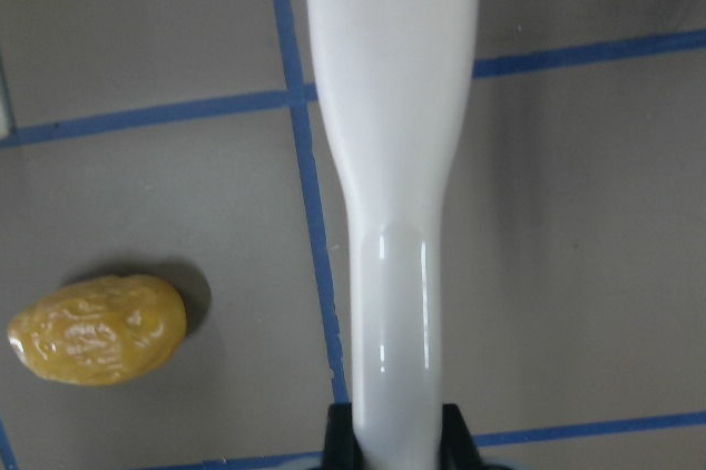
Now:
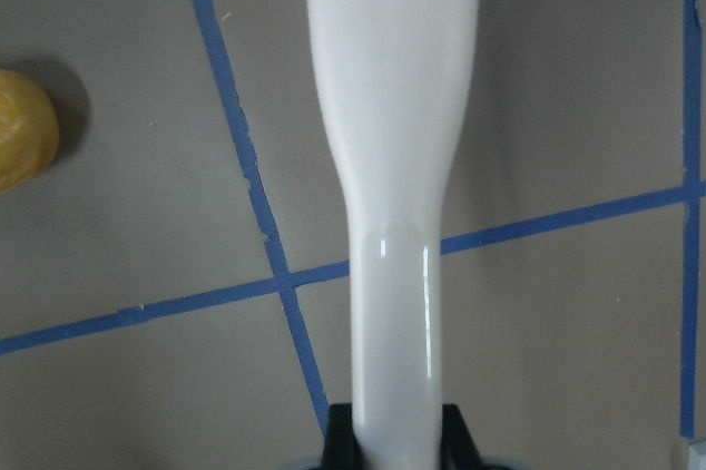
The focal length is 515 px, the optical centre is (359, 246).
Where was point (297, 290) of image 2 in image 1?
hidden
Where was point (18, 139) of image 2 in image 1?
[158, 343]
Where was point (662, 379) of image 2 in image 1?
out of view
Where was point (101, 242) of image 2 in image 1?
[200, 406]
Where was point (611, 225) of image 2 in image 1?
[645, 437]
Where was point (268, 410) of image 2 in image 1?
out of view
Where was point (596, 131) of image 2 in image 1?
[638, 361]
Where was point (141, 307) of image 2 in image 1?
[224, 461]
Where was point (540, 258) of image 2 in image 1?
[579, 458]
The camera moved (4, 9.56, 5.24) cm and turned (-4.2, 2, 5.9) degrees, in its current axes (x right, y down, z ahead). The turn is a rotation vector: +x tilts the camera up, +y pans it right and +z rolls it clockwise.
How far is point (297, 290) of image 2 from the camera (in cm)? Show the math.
Same point in image 1: hidden, so can't triangulate
Depth by eye ≈ 31.3 cm
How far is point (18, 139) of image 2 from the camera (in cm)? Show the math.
Same point in image 1: (158, 343)
Lens distortion: small
With the camera's turn undone = (158, 343) rotated by (4.2, -2, -5.9) degrees = (149, 327)
Shift in y = 327 - 139 = 188 px
Pixels from centre = 327 - 246 = 81 px
Depth = (focal length * move down - pixels from centre * move ahead) / shift = (515 * 9.56 - 81 * 5.24) / 188 = (4923.4 - 424.44) / 188 = 4498.96 / 188 = 23.9 cm
